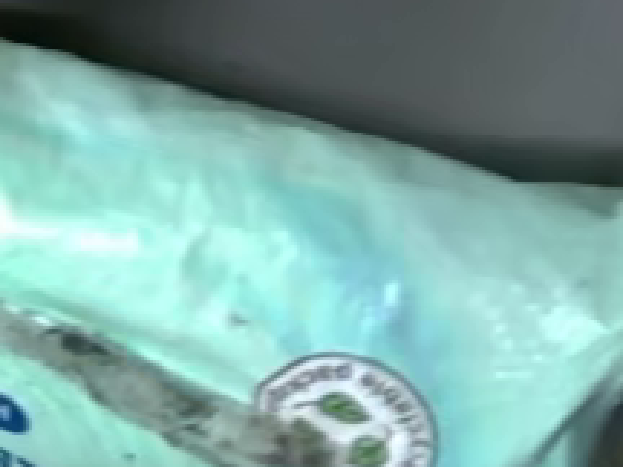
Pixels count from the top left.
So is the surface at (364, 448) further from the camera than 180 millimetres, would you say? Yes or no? No
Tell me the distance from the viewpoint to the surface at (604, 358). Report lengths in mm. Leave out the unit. 77
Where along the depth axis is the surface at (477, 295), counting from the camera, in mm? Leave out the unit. 75
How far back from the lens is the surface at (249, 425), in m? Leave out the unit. 0.079
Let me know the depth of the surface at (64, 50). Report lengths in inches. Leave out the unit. 3.5
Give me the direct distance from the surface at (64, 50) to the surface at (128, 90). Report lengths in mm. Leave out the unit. 17
